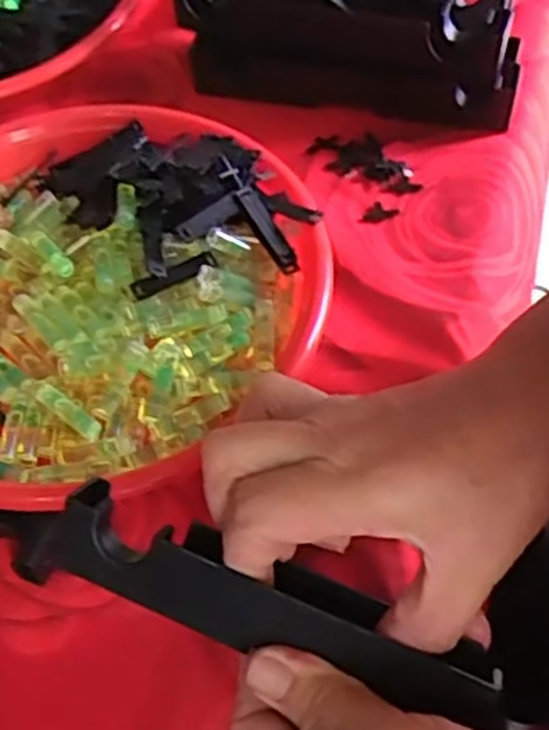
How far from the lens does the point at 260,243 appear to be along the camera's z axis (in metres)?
0.460

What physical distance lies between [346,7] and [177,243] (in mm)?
177

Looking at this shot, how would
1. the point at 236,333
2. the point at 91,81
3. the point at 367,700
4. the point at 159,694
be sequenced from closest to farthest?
the point at 367,700
the point at 159,694
the point at 236,333
the point at 91,81

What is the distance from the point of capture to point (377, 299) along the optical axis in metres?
0.450

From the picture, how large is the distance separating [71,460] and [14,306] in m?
0.102

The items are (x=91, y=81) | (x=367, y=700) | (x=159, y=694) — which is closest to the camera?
(x=367, y=700)

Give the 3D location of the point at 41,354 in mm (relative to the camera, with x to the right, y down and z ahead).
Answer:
(-120, -5, 433)

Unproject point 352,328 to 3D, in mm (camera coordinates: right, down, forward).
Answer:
(40, -18, 441)

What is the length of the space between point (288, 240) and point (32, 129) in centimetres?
17.1

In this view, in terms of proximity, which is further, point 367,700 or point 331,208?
point 331,208

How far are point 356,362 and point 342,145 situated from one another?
0.159m

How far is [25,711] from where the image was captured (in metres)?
0.339

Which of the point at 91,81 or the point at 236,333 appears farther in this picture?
the point at 91,81

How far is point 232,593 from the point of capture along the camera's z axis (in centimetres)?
28.8

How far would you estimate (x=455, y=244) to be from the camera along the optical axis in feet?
1.555

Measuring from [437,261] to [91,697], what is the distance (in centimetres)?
28.3

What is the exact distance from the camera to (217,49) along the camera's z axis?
535 mm

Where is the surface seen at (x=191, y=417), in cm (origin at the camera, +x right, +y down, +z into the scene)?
(-3.9, 2.5, 39.7)

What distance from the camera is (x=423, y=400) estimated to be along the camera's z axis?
0.294 metres

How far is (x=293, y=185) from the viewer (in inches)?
18.30

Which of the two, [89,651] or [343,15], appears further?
[343,15]

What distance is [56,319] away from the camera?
17.17 inches

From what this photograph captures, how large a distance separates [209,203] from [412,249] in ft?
0.370
